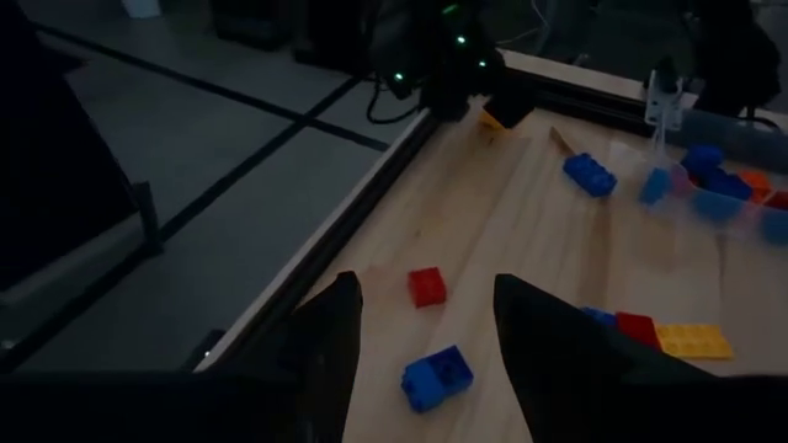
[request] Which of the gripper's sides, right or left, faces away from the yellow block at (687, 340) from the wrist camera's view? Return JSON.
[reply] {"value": "left"}
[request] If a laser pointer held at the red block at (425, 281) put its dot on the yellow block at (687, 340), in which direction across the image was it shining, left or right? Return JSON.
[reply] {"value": "right"}
